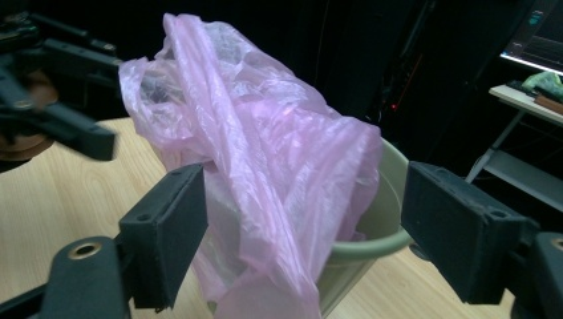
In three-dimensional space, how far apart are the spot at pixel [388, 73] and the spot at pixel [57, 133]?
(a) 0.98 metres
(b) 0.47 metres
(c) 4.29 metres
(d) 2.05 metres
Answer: d
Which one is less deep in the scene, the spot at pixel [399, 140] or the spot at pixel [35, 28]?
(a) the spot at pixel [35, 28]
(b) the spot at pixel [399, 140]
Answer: a
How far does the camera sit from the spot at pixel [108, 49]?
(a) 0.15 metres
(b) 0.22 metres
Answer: b
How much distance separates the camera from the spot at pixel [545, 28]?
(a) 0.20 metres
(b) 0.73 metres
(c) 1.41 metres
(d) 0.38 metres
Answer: c
